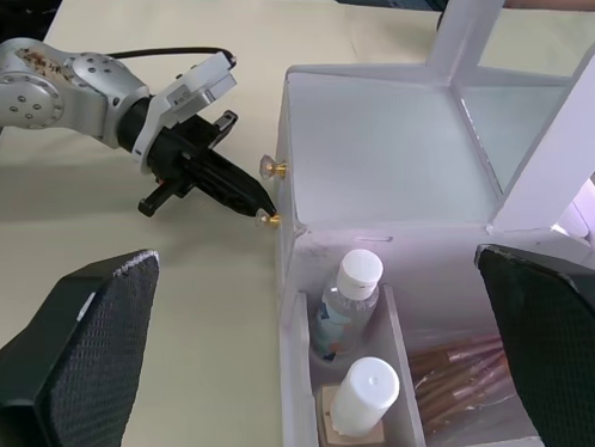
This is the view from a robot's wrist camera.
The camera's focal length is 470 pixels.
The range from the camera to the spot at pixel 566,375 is 7.4 cm.
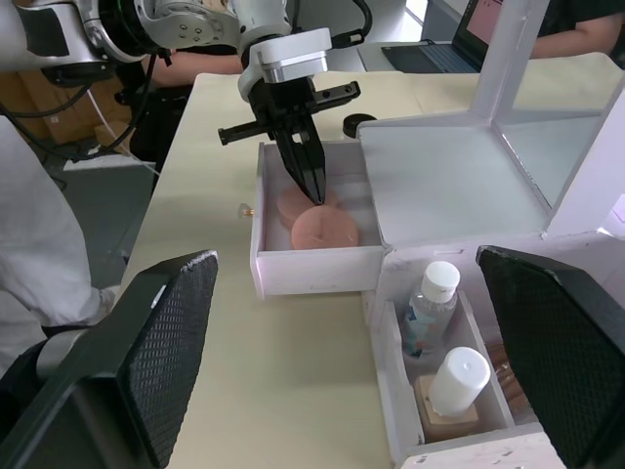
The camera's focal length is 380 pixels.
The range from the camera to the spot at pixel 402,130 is 36.7 cm.
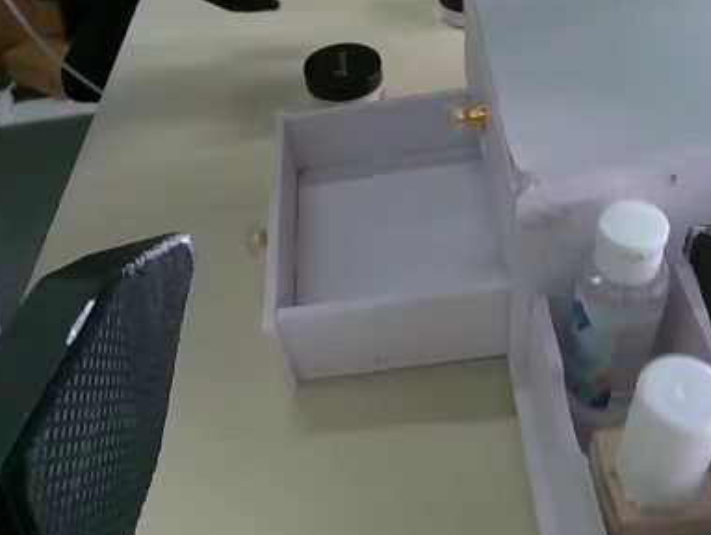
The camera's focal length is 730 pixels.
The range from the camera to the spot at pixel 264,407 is 33.9 cm.
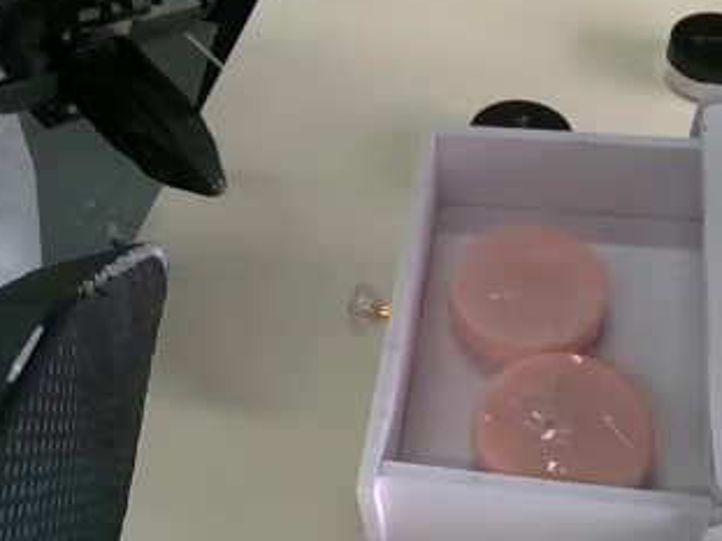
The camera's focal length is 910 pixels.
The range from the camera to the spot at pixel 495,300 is 30.8 cm.
